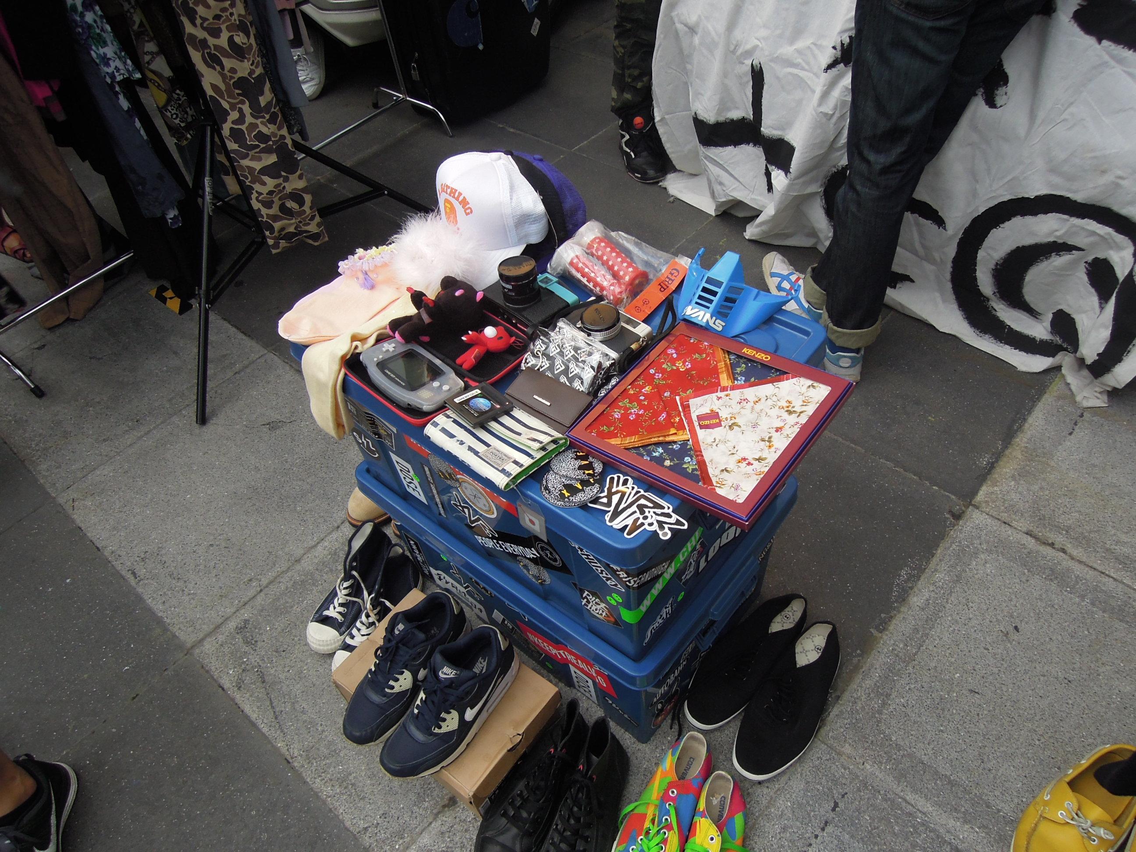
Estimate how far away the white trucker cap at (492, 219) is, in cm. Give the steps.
Edge pixels: (442, 163), (495, 277)
True size ≈ 29.7 cm
Size in the image = √((495 − 442)² + (277 − 163)²) = 126 px
Focal length ≈ 680 px
Depth = focal length × true size / size in the image = 680 × 29.7 / 126 = 160.3 cm
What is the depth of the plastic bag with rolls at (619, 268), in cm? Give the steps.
Edge pixels: (566, 241), (650, 284)
True size ≈ 21.5 cm
Size in the image = √((650 − 566)² + (284 − 241)²) = 94 px
Depth = focal length × true size / size in the image = 680 × 21.5 / 94 = 155.5 cm
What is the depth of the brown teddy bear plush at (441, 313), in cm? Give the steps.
Edge pixels: (388, 323), (483, 297)
True size ≈ 20.8 cm
Size in the image = √((483 − 388)² + (323 − 297)²) = 98 px
Depth = focal length × true size / size in the image = 680 × 20.8 / 98 = 144.3 cm
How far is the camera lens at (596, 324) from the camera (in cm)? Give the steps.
Edge pixels: (578, 324), (620, 324)
True size ≈ 8.3 cm
Size in the image = 620 − 578 = 42 px
Depth = focal length × true size / size in the image = 680 × 8.3 / 42 = 134.4 cm
